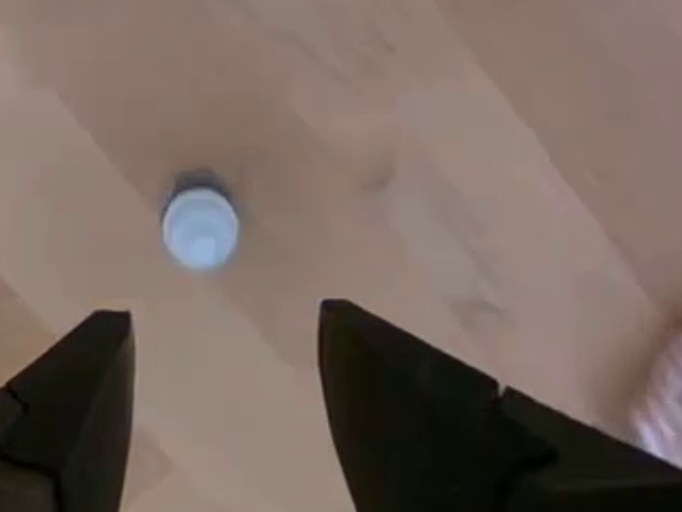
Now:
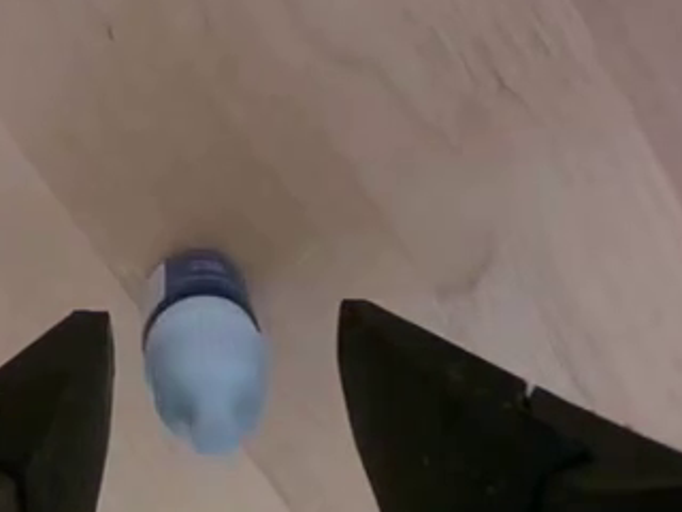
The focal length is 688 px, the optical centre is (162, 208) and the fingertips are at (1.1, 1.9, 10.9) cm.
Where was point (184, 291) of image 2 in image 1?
[185, 188]
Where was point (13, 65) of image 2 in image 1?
[63, 62]
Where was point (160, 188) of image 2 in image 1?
[164, 133]
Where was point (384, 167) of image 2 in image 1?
[312, 106]
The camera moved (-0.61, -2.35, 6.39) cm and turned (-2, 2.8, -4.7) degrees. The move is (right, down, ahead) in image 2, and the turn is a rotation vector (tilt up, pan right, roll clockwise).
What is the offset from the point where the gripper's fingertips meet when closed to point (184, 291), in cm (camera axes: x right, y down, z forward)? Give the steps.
In image 1: (185, 188)
Lens distortion: small
Corrected for the turn = (185, 188) rotated by (2, -2.8, 4.7) degrees = (154, 165)
Shift in y = 165 - 291 = -126 px
Pixels from centre = 165 - 208 = -43 px
Depth = (focal length * move down - pixels from centre * move ahead) / shift = (688 * (-2.35) - (-43) * 6.39) / (-126) = (-1616.8 - (-274.77)) / (-126) = -1342.03 / (-126) = 10.7 cm
Right of the camera = (x - centre x) * depth / focal length = (184 - 162) * 10.7 / 688 = 0.3 cm
Down from the camera = (y - centre y) * depth / focal length = (291 - 208) * 10.7 / 688 = 1.3 cm
From the fingertips = (right, down, depth) - fingertips = (0.3, 1.3, 10.7) - (1.1, 1.9, 10.9) = (-0.8, -0.6, -0.2) cm
Would the fingertips close on that exact spot? yes
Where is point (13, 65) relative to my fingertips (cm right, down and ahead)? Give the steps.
In image 1: (63, 62)
Lens distortion: small
Corrected for the turn = (63, 62) rotated by (2, -2.8, 4.7) degrees = (41, 26)
Shift in y = 26 - 65 = -39 px
Pixels from centre = 26 - 208 = -182 px
Depth = (focal length * move down - pixels from centre * move ahead) / shift = (688 * (-2.35) - (-182) * 6.39) / (-39) = (-1616.8 - (-1162.98)) / (-39) = -453.82 / (-39) = 11.6 cm
Right of the camera = (x - centre x) * depth / focal length = (13 - 162) * 11.6 / 688 = -2.5 cm
Down from the camera = (y - centre y) * depth / focal length = (65 - 208) * 11.6 / 688 = -2.4 cm
From the fingertips = (right, down, depth) - fingertips = (-2.5, -2.4, 11.6) - (1.1, 1.9, 10.9) = (-3.6, -4.3, 0.7) cm
Would the fingertips close on that exact spot? no
